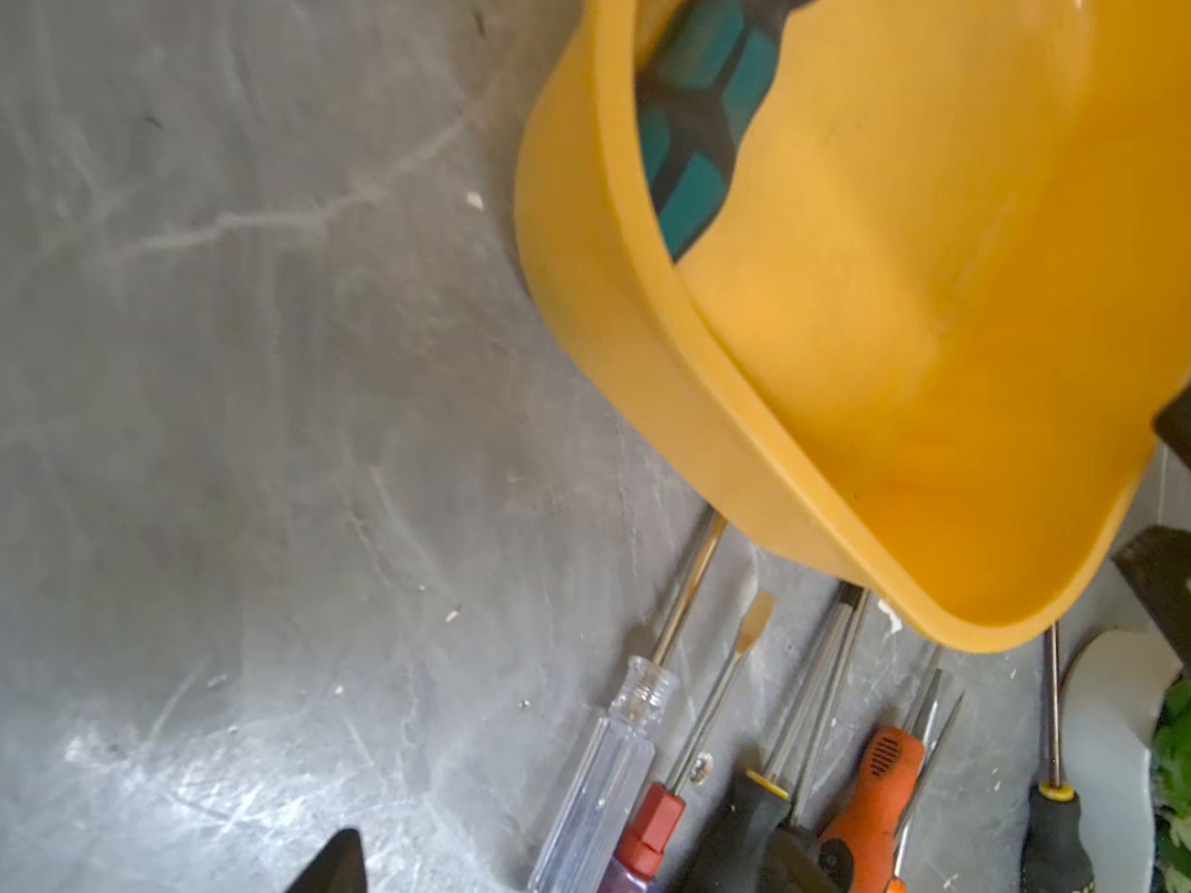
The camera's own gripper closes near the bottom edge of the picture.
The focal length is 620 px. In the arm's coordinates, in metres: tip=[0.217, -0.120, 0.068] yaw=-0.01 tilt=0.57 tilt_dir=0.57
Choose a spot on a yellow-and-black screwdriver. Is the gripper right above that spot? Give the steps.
Yellow-and-black screwdriver: pixel (1056, 861)
Spot straight below the gripper: (429, 698)
Error right in the picture ≈ 0.303 m
Error up in the picture ≈ -0.141 m
Picture right, in the arm's axes = (cos(yaw), sin(yaw)) = (cos(-0.01), sin(-0.01)) = (1.000, -0.010)
Picture up, in the arm's axes = (-sin(yaw), cos(yaw)) = (0.010, 1.000)
Move = error right · picture right + error up · picture up = 0.303 · (1.000, -0.010) + (-0.141) · (0.010, 1.000) = (0.302, -0.144) m
New position = tip + move = (0.217, -0.120) + (0.302, -0.144) = (0.519, -0.264) m
Length of the move = √(0.302² + (-0.144)²) = 0.335 m
Lined up (within 0.02 m)? 0.335 ≥ 0.02, so no
